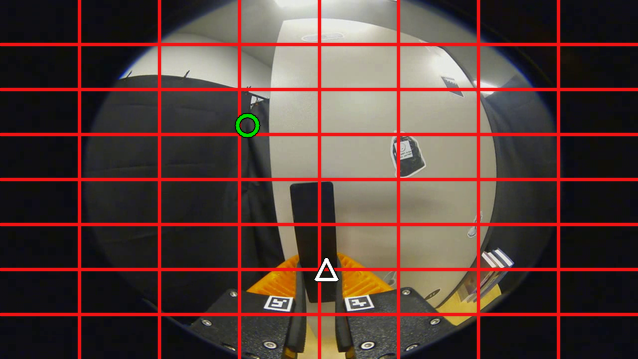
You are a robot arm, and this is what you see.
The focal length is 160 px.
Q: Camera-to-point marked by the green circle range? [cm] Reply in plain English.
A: Looks like 105.6 cm.
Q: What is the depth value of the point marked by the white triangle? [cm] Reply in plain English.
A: 13.2 cm, roughly.
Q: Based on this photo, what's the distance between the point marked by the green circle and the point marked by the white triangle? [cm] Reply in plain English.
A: About 124.2 cm.
